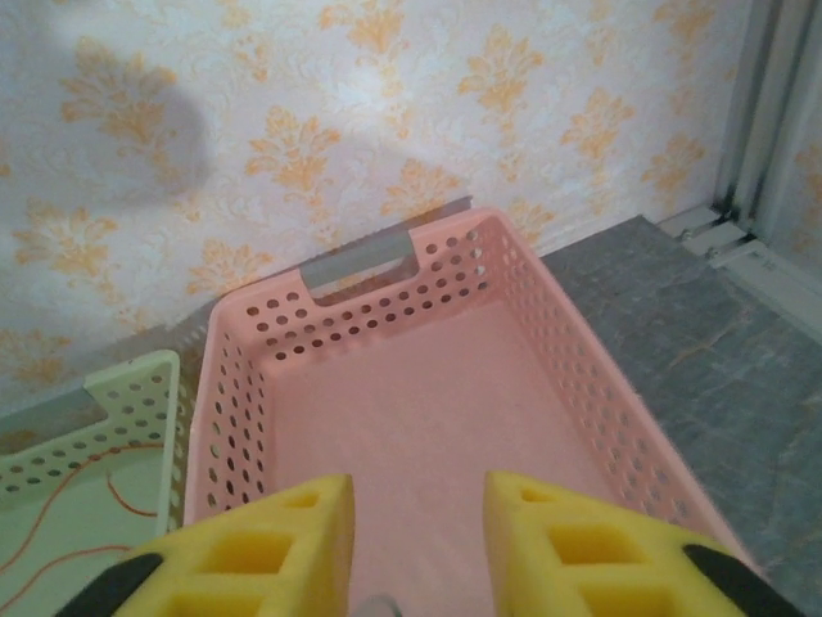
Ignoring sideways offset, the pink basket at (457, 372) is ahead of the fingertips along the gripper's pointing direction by 9.0 in.
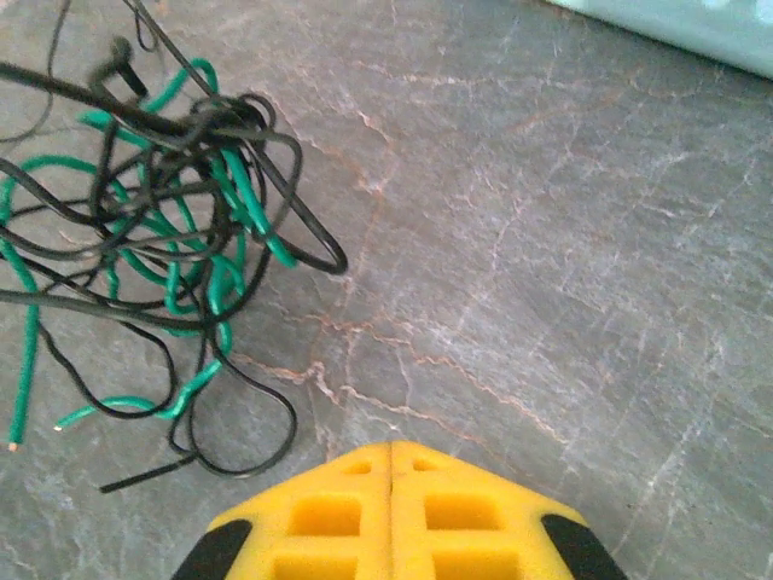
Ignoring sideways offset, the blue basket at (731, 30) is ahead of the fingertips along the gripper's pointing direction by 3.1 in.
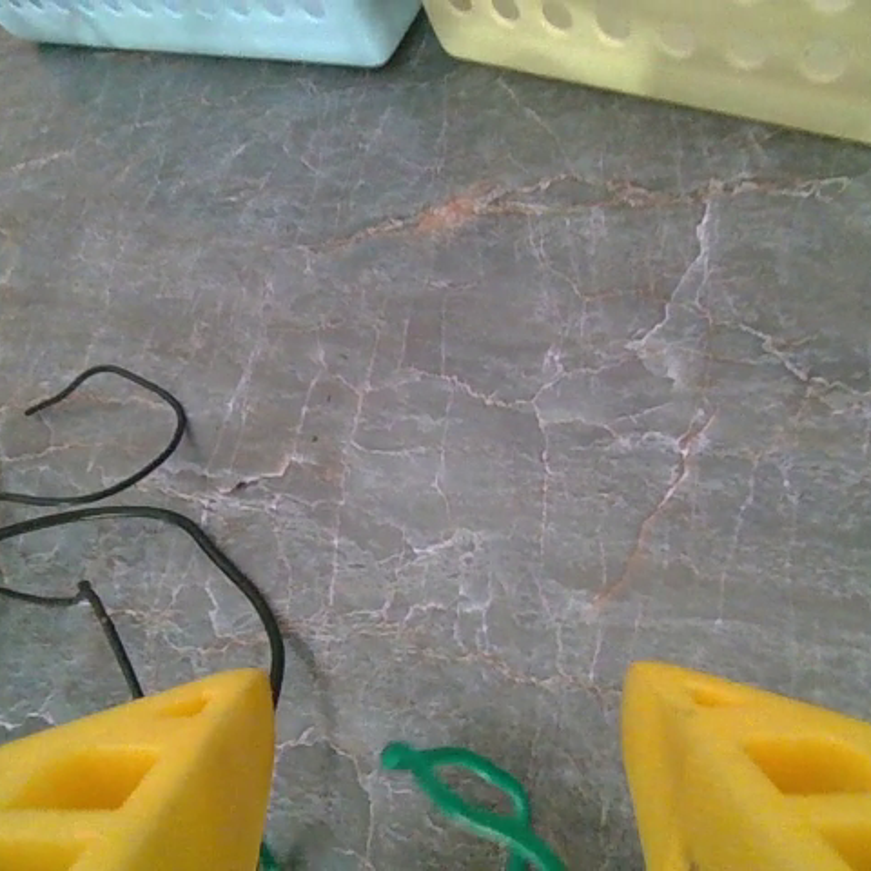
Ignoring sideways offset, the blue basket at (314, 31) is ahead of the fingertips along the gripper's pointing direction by 6.3 in.
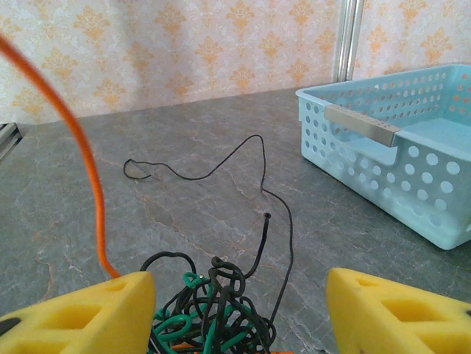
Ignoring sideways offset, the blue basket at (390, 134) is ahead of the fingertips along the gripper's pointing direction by 5.5 in.
